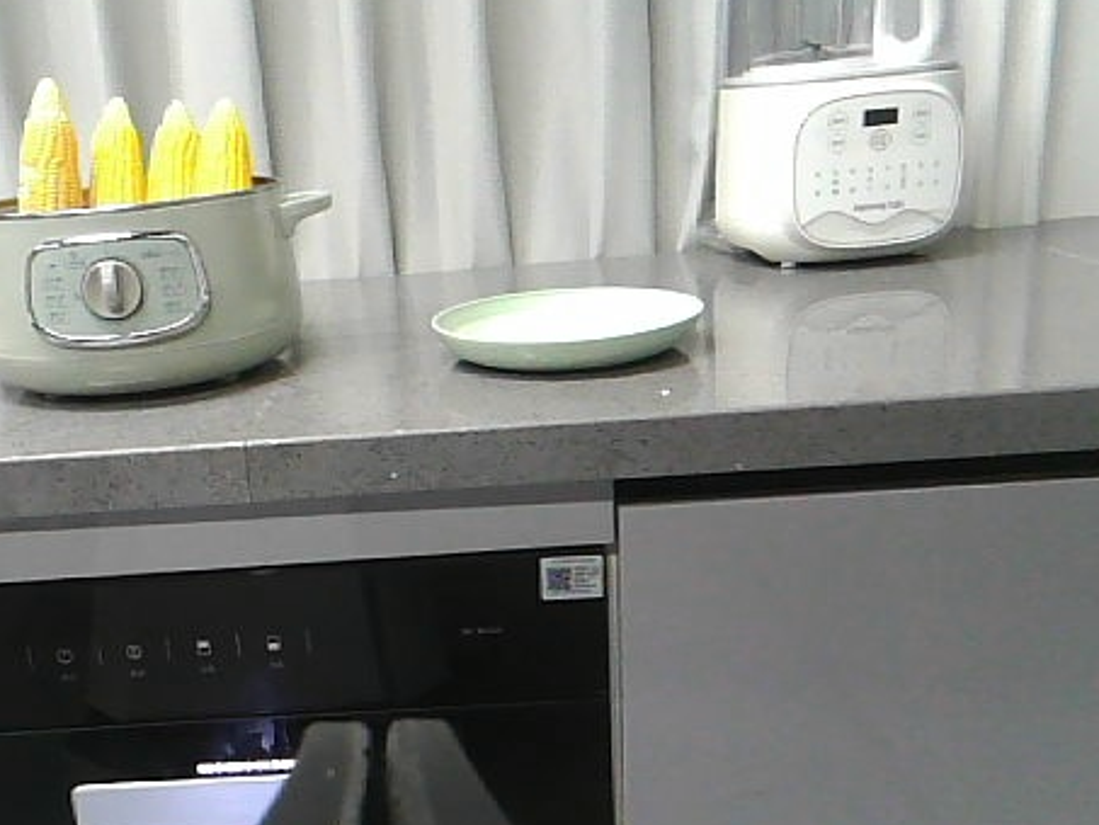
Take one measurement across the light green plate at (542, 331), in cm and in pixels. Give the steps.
True span ≈ 19.0 cm
Edges: (443, 339), (697, 319)
Apparent span = sqrt((697 - 443)^2 + (339 - 319)^2) = 255 px
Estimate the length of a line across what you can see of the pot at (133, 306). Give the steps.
True span ≈ 12.6 cm
Edges: (125, 207), (140, 388)
Apparent span = sqrt((140 - 125)^2 + (388 - 207)^2) = 182 px
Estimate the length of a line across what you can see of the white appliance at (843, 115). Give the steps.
True span ≈ 21.2 cm
Edges: (719, 115), (961, 115)
Apparent span = 961 - 719 = 242 px
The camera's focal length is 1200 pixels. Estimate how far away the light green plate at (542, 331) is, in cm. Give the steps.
Distance from the camera = focal length * true span / apparent span = 1200 * 19.0 / 255 = 89.4 cm
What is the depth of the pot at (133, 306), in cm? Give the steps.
Distance from the camera = focal length * true span / apparent span = 1200 * 12.6 / 182 = 83.1 cm
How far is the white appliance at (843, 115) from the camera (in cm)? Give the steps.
Distance from the camera = focal length * true span / apparent span = 1200 * 21.2 / 242 = 105.1 cm
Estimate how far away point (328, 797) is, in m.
0.095
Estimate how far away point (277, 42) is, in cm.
127.5
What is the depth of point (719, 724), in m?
0.847
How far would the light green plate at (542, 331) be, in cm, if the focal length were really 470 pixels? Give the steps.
Distance from the camera = focal length * true span / apparent span = 470 * 19.0 / 255 = 35.0 cm
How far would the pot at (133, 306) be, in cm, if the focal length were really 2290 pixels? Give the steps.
Distance from the camera = focal length * true span / apparent span = 2290 * 12.6 / 182 = 158.5 cm
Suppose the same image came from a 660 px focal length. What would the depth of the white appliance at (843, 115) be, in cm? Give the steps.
Distance from the camera = focal length * true span / apparent span = 660 * 21.2 / 242 = 57.8 cm
